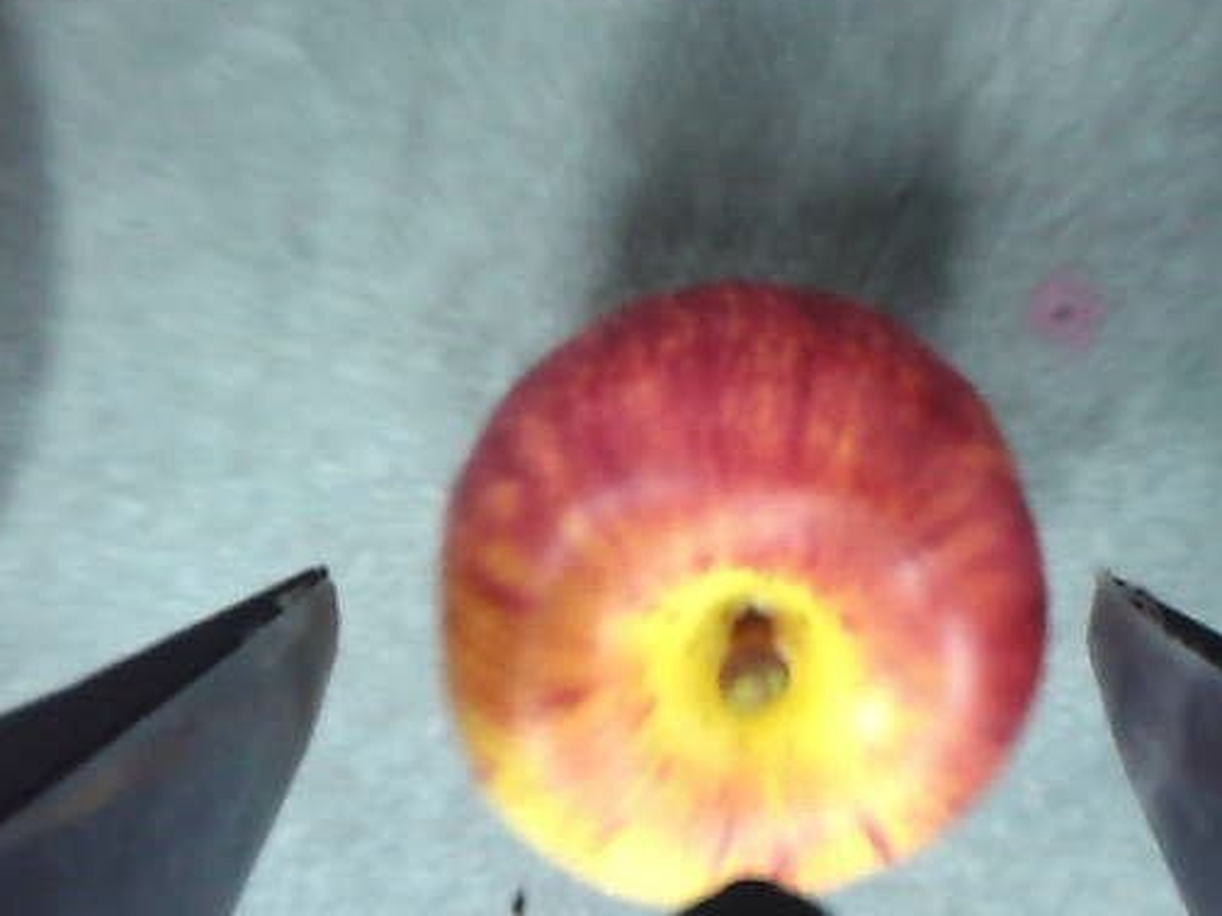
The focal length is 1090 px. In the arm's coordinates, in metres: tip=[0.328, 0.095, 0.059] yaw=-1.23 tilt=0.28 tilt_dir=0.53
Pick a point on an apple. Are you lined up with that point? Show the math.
Apple: pixel (744, 586)
Spot straight below the gripper: (737, 599)
Offset right in the image ≈ 0.001 m
Offset up in the image ≈ 0.007 m
Image right, in the arm's axes = (cos(yaw), sin(yaw)) = (cos(-1.23), sin(-1.23)) = (0.334, -0.942)
Image up, in the arm's axes = (-sin(yaw), cos(yaw)) = (0.942, 0.334)
Move = offset right * image right + offset up * image up = 0.001 * (0.334, -0.942) + 0.007 * (0.942, 0.334) = (0.007, 0.001) m
New position = tip + move = (0.328, 0.095) + (0.007, 0.001) = (0.335, 0.096) m
Length of the move = sqrt(0.007^2 + 0.001^2) = 0.007 m
Lined up (within 0.02 m)? 0.007 < 0.02, so yes
